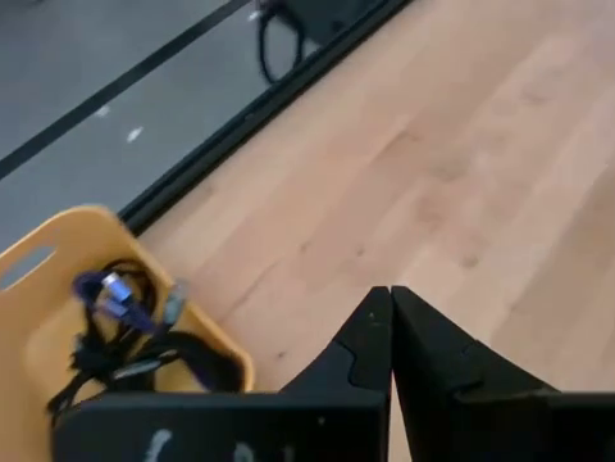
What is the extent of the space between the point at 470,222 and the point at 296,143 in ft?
0.626

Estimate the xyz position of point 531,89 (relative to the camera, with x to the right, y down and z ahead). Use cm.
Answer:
(24.8, -15.8, 43.7)

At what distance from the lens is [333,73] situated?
18.39 inches

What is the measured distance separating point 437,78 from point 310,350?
324 mm

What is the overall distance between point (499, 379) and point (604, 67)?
0.539 metres

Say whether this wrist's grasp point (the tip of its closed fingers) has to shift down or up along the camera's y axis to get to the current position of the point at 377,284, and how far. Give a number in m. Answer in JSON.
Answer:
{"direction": "down", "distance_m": 0.026}

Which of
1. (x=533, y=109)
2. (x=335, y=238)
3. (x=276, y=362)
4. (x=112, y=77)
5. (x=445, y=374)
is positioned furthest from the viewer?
(x=112, y=77)

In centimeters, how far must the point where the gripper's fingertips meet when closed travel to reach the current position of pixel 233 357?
21.6

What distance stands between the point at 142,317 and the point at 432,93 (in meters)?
0.360

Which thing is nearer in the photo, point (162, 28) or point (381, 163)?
point (381, 163)

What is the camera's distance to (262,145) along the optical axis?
43.3 centimetres

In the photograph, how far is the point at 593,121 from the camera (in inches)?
16.25

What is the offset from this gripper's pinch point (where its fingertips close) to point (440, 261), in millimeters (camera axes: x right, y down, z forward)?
(98, 7, 256)

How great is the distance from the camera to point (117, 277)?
0.346 meters

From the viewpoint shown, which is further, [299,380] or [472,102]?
[472,102]

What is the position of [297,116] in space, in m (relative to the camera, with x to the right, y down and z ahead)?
(-0.009, -0.122, 0.445)

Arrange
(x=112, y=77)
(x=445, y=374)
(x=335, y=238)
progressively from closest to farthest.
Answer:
(x=445, y=374), (x=335, y=238), (x=112, y=77)

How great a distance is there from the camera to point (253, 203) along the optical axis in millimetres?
405

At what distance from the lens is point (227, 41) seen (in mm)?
1671

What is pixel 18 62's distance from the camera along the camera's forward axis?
1708 mm

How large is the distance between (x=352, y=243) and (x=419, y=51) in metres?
0.254

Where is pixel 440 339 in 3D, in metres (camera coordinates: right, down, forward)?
(0.023, 0.019, 0.071)

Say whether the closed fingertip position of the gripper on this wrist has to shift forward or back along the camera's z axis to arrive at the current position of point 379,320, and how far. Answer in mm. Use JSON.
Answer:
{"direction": "back", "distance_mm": 27}

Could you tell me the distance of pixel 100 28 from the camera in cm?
176.4

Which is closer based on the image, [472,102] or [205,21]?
[472,102]

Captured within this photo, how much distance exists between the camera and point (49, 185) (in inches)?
56.40

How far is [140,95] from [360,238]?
1452 mm
